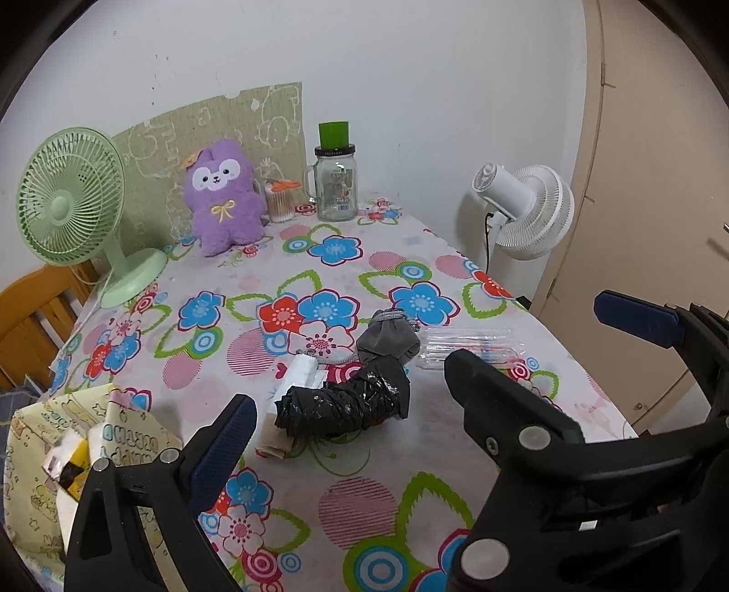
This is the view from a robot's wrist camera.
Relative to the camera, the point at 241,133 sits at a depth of 43.2 cm.
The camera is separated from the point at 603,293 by 11.3 cm.
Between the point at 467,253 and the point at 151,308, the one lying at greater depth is the point at 467,253.
